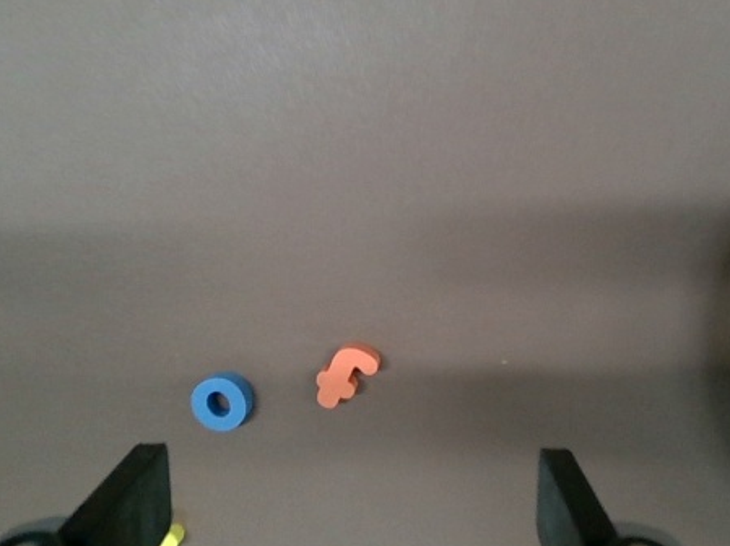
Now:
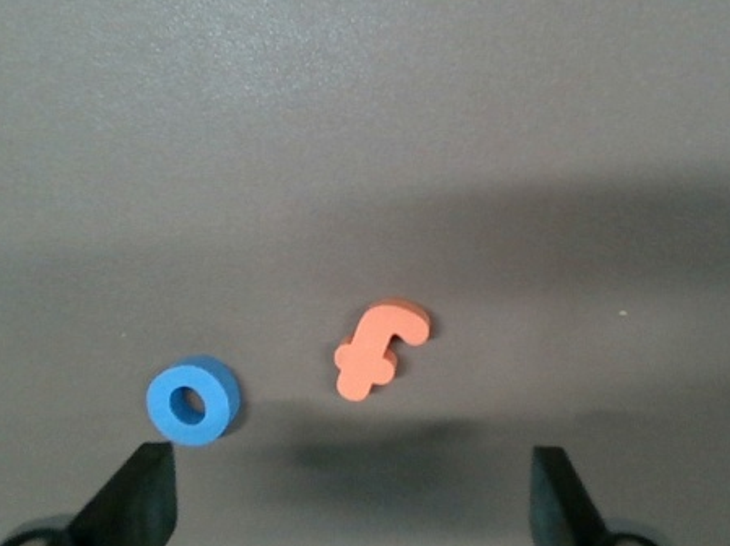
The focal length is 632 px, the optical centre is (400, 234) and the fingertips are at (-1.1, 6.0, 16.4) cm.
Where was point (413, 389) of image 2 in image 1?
[368, 403]
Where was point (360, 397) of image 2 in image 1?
[332, 406]
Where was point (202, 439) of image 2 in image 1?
[227, 427]
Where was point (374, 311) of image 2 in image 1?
[343, 351]
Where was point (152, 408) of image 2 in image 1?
[194, 405]
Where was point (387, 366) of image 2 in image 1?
[350, 387]
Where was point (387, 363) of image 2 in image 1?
[350, 385]
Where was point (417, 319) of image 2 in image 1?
[370, 358]
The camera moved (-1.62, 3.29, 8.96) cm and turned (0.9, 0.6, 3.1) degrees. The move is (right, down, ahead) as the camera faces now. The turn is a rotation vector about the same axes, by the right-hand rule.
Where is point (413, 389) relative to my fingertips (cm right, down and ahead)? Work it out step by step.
In image 1: (368, 403)
Lens distortion: small
With the camera's turn undone = (368, 403) rotated by (-0.9, -0.6, -3.1) degrees = (371, 415)
Shift in x = 371 − 413 = -42 px
Pixels from centre = 371 − 400 = -29 px
Depth = (focal length × move right − pixels from centre × move ahead) / shift = (632 × (-1.62) − (-29) × 8.96) / (-42) = (-1023.84 − (-259.84)) / (-42) = -764 / (-42) = 18.2 cm
Right of the camera = (x − centre x) × depth / focal length = (413 − 400) × 18.2 / 632 = 0.4 cm
Down from the camera = (y − centre y) × depth / focal length = (389 − 234) × 18.2 / 632 = 4.5 cm
From the fingertips = (right, down, depth) − fingertips = (0.4, 4.5, 18.2) − (-1.1, 6.0, 16.4) = (1.5, -1.5, 1.8) cm
Between the fingers? no
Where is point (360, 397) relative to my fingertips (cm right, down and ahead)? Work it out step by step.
In image 1: (332, 406)
Lens distortion: small
With the camera's turn undone = (332, 406) rotated by (-0.9, -0.6, -3.1) degrees = (335, 421)
Shift in x = 335 − 360 = -25 px
Pixels from centre = 335 − 400 = -65 px
Depth = (focal length × move right − pixels from centre × move ahead) / shift = (632 × (-1.62) − (-65) × 8.96) / (-25) = (-1023.84 − (-582.4)) / (-25) = -441.44 / (-25) = 17.7 cm
Right of the camera = (x − centre x) × depth / focal length = (360 − 400) × 17.7 / 632 = -1.1 cm
Down from the camera = (y − centre y) × depth / focal length = (397 − 234) × 17.7 / 632 = 4.6 cm
From the fingertips = (right, down, depth) − fingertips = (-1.1, 4.6, 17.7) − (-1.1, 6.0, 16.4) = (0.0, -1.4, 1.3) cm
Between the fingers? maybe
